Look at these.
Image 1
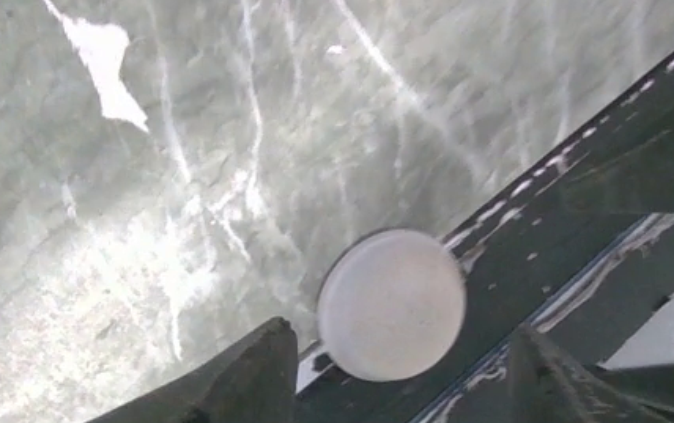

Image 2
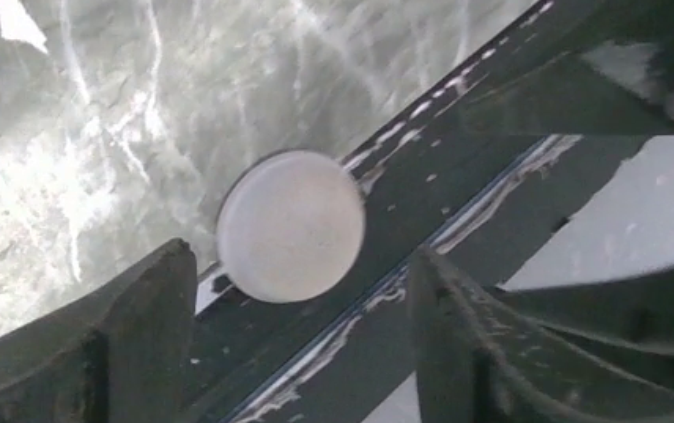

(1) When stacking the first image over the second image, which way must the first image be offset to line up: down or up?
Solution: up
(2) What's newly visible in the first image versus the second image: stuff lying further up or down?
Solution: up
